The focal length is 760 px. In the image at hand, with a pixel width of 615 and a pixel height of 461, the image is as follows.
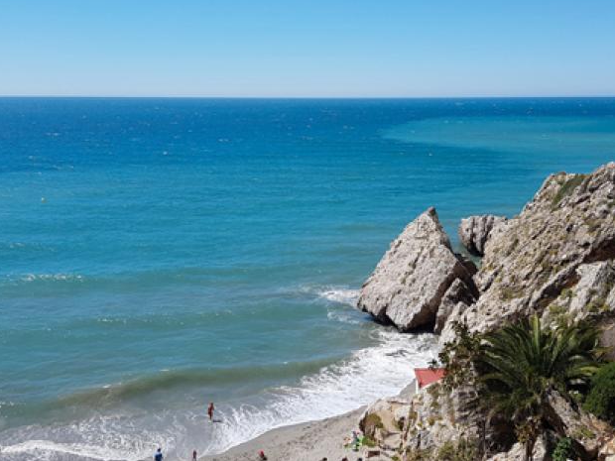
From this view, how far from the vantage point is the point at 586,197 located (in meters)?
29.5

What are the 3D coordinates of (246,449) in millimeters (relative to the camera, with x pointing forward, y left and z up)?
(26280, 2104, -7583)

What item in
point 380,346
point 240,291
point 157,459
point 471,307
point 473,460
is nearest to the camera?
point 473,460

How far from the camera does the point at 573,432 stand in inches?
634

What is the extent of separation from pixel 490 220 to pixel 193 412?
28119mm

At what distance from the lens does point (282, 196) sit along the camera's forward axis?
254ft

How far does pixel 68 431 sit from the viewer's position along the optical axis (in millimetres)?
27991

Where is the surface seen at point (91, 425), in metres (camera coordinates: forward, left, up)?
(28.48, 8.02, -7.28)

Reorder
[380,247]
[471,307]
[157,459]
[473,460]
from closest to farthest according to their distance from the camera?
[473,460] → [157,459] → [471,307] → [380,247]

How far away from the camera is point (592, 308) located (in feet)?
71.5

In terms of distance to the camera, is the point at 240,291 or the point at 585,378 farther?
the point at 240,291

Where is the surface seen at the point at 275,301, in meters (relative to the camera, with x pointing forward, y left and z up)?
(42.46, 1.80, -4.00)

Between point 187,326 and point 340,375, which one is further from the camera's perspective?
point 187,326

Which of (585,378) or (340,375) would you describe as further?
(340,375)

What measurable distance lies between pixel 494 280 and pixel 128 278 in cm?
2493

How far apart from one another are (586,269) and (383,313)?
50.9 ft

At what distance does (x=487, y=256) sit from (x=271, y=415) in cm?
1294

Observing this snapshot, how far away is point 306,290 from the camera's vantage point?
44.5 metres

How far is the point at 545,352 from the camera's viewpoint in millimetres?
17556

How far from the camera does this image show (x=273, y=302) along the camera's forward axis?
139 ft

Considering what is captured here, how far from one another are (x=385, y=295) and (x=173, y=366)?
11120 mm

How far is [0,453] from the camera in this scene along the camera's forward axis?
26.4 metres

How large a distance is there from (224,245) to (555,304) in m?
34.6
